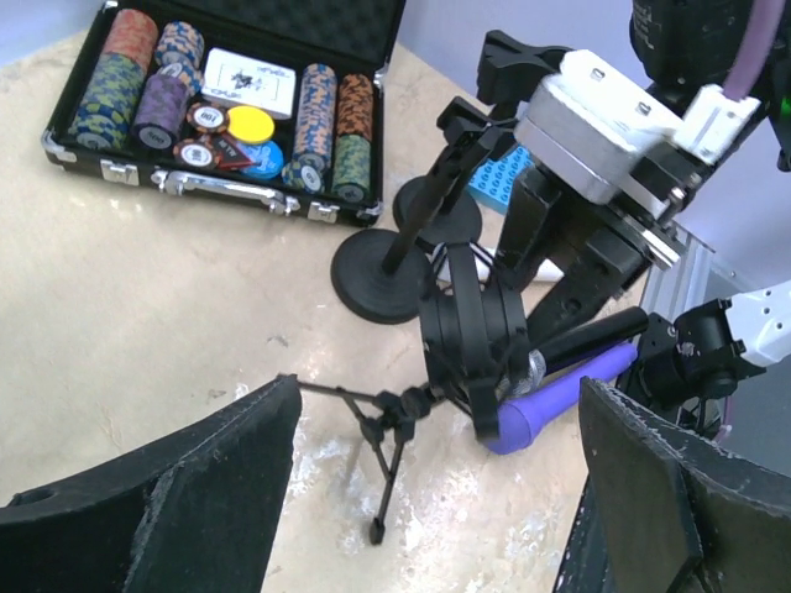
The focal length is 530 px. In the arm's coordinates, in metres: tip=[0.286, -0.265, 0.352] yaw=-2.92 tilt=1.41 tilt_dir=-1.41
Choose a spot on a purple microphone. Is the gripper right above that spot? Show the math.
Purple microphone: at (529, 413)
Where the gripper would land: (291, 544)
Gap right in the image ≈ 0.194 m
Gap up in the image ≈ 0.119 m
Image right, in the arm's axes = (cos(yaw), sin(yaw)) = (cos(-2.92), sin(-2.92)) = (-0.976, -0.220)
Image up, in the arm's axes = (-sin(yaw), cos(yaw)) = (0.220, -0.976)
Move = gap right × image right + gap up × image up = 0.194 × (-0.976, -0.220) + 0.119 × (0.220, -0.976) = (-0.163, -0.159) m
Target = tip + move = (0.286, -0.265) + (-0.163, -0.159) = (0.123, -0.424) m
Distance to move = √((-0.163)² + (-0.159)²) = 0.228 m
Lined up (within 0.02 m)? 0.228 ≥ 0.02, so no
